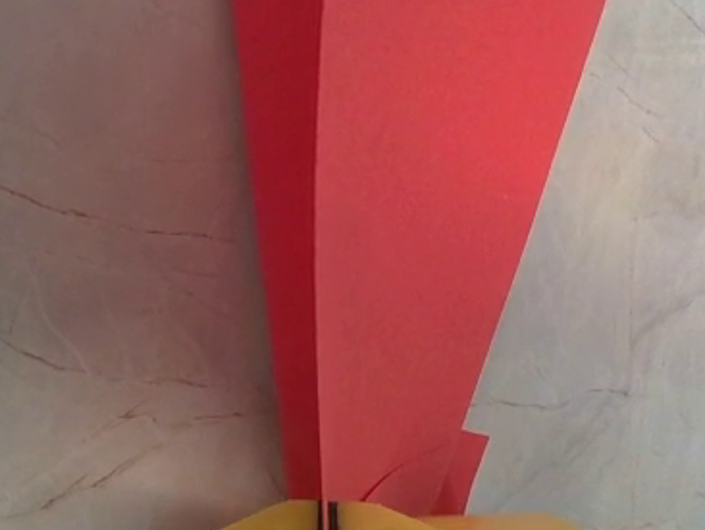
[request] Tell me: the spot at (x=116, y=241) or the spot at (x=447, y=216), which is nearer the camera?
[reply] spot at (x=116, y=241)
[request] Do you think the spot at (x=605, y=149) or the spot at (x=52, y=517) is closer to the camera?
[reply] spot at (x=52, y=517)
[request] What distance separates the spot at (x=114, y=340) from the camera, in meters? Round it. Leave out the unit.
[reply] 0.12
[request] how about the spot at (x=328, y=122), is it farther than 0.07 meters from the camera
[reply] Yes.
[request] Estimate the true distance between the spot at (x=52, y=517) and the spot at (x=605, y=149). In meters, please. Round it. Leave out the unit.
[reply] 0.16
